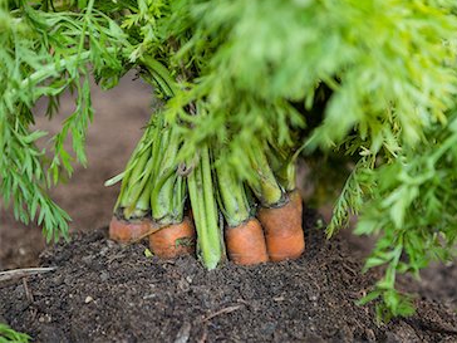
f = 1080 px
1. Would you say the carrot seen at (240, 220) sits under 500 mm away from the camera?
no
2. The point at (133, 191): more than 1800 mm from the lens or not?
no
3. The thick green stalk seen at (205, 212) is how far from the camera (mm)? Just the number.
890
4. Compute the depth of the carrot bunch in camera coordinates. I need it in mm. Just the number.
889
